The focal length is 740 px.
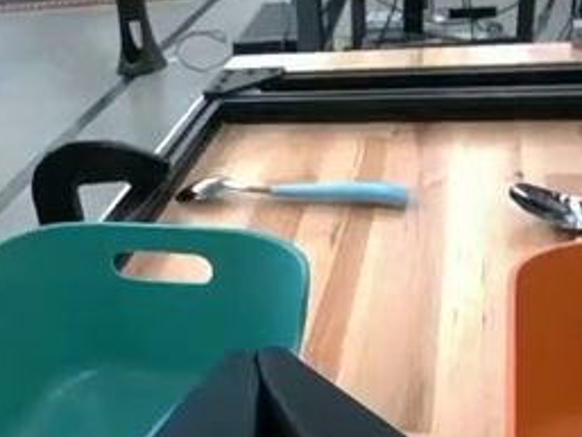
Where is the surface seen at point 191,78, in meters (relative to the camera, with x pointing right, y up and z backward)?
(-0.463, 0.635, -3.336)

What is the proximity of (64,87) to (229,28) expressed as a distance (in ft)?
3.25

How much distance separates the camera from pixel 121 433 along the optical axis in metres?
0.31

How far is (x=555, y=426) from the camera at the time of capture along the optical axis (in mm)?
299

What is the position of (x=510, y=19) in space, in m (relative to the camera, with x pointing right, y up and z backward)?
(0.911, 0.841, -3.303)

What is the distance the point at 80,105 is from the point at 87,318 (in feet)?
9.95

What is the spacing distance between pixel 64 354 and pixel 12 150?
106.54 inches

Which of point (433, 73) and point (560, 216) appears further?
point (433, 73)

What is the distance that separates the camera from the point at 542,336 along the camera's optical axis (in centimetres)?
28.2

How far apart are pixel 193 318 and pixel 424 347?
11.3 centimetres

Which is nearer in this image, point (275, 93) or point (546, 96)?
point (546, 96)

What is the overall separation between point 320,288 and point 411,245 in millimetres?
66

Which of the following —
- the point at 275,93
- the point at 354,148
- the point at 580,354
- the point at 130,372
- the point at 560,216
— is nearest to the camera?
the point at 580,354

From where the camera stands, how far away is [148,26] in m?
3.46

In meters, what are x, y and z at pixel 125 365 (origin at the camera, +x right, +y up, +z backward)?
(-0.080, -0.071, -0.343)

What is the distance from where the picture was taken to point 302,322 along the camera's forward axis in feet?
0.92

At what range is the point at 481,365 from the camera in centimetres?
34.5

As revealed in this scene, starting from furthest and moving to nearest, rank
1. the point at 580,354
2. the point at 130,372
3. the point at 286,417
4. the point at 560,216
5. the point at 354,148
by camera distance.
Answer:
the point at 354,148, the point at 560,216, the point at 130,372, the point at 580,354, the point at 286,417

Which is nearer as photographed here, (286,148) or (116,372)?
(116,372)

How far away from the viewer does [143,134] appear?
2839 mm

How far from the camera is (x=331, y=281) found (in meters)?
0.41

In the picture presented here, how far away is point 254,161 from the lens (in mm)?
552

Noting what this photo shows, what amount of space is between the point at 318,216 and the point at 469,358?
0.518 feet
